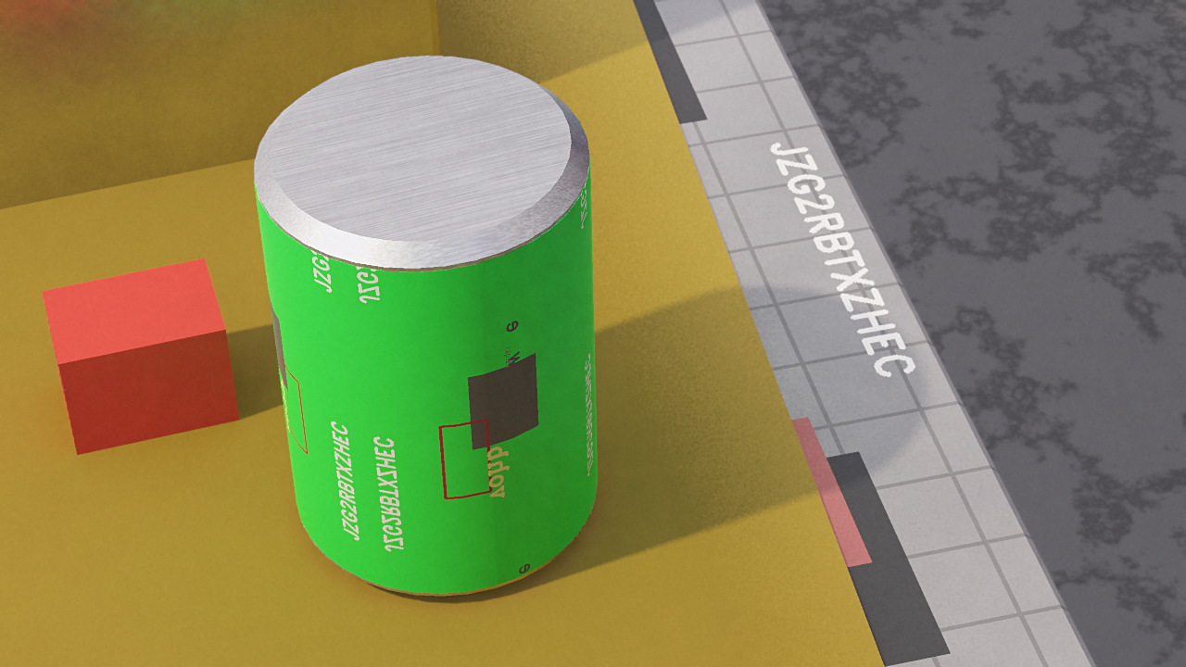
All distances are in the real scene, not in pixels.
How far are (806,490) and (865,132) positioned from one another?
44.57 inches

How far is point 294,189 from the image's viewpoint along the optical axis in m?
0.568

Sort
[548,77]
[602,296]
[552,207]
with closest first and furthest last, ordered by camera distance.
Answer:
[552,207] → [602,296] → [548,77]

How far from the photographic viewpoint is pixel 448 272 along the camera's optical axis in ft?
1.824

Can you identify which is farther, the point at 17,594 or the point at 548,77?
the point at 548,77

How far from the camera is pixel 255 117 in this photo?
2.444 ft

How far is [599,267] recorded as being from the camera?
71.6 centimetres

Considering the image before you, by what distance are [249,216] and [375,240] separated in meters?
0.187

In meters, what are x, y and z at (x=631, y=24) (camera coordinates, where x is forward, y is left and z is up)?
(0.800, -0.012, 0.094)

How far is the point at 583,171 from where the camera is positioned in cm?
57.6

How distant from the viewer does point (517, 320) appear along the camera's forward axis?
0.573 meters

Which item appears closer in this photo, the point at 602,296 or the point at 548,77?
the point at 602,296

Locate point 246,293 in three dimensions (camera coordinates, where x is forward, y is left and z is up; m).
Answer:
(0.711, 0.093, 0.011)

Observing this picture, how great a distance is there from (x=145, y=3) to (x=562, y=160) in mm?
184

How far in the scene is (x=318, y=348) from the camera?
0.581 m

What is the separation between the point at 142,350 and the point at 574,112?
0.173m

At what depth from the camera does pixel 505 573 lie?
622 mm
